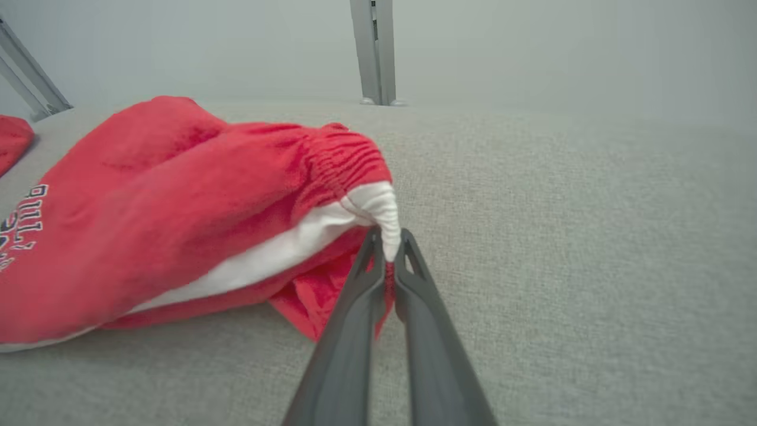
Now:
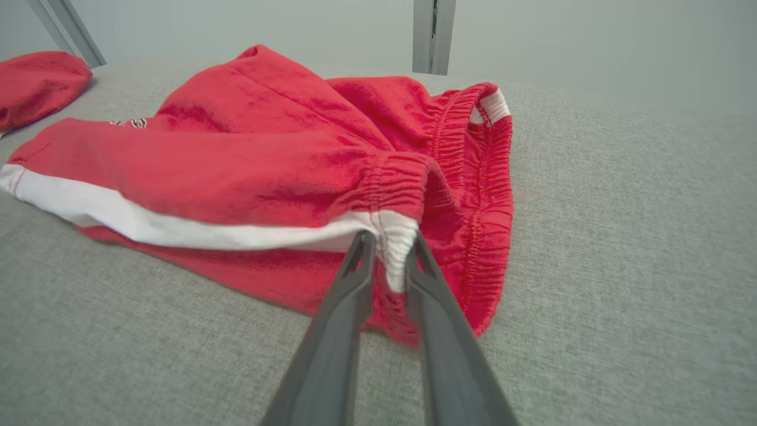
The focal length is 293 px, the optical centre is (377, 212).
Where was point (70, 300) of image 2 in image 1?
out of view
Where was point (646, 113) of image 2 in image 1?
[546, 139]
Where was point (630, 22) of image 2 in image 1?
[560, 29]
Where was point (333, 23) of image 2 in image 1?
[279, 49]
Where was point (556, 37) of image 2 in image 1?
[493, 49]
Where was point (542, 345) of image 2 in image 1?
[380, 407]
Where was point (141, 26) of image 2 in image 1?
[95, 64]
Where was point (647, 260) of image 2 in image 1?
[498, 309]
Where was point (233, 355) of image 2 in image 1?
out of view
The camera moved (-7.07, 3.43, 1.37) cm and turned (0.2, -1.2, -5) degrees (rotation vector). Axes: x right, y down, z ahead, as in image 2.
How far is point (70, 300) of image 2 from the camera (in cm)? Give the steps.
Match in image 1: out of view, so can't triangulate
Estimated depth ≈ 14.1 cm
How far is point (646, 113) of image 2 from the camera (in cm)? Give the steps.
Match in image 1: (546, 139)
Lens distortion: too large to triangulate
Estimated depth ≈ 24.6 cm
